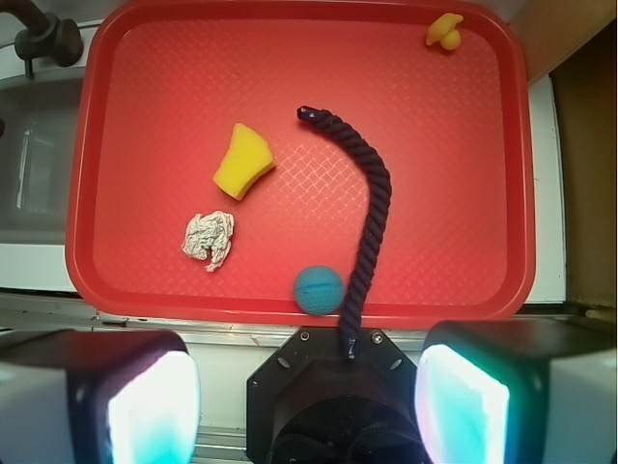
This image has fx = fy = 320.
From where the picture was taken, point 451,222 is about 282 millimeters away.
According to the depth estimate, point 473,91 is 289 millimeters from the camera.
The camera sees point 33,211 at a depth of 304 millimeters.
